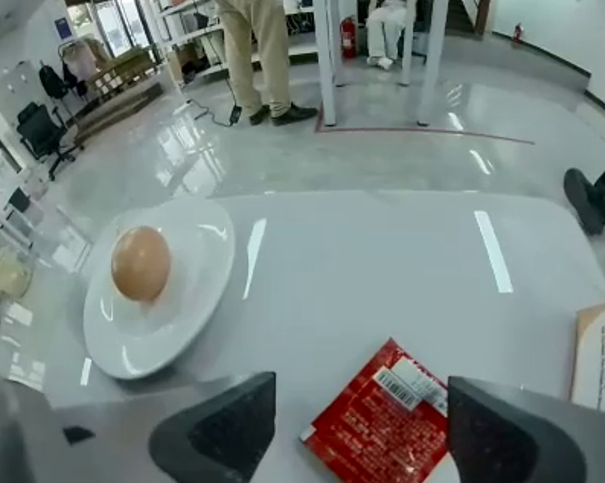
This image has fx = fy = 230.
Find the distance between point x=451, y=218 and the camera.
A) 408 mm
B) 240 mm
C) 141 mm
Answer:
C) 141 mm
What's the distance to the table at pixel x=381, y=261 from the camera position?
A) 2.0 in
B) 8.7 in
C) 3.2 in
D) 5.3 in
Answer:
D) 5.3 in
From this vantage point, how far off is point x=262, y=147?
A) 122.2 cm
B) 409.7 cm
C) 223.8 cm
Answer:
A) 122.2 cm
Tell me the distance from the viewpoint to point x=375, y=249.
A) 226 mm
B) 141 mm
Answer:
B) 141 mm
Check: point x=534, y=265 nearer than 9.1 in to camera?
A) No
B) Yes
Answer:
B) Yes
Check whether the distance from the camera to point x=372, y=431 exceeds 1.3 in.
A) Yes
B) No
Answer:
A) Yes
